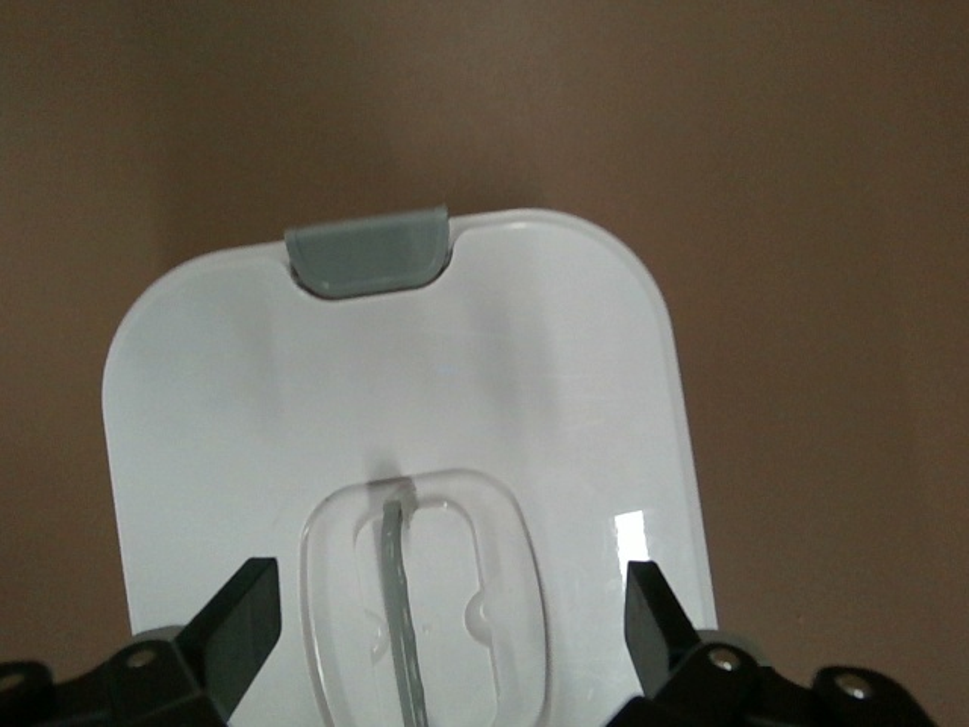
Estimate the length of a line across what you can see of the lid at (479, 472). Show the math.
Actual size ≈ 23.0 cm
Opposite edges: (119, 521), (687, 445)
Size in pixels = √((687 − 119)² + (521 − 445)²) = 573 px
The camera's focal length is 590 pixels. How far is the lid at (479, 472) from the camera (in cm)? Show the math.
Distance = focal length × actual size / size in pixels = 590 × 23.0 / 573 = 23.7 cm
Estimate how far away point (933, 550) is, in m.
0.403
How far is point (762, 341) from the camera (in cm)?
39.9
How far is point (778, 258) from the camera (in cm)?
40.0
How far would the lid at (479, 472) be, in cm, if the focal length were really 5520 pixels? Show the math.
Distance = focal length × actual size / size in pixels = 5520 × 23.0 / 573 = 221.6 cm
